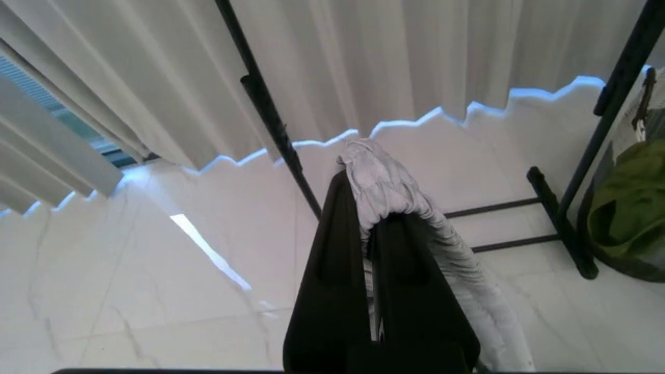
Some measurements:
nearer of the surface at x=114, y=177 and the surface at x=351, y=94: The surface at x=351, y=94
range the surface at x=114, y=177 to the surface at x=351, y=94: 1.3 meters
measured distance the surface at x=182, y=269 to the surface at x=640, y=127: 1.5 meters
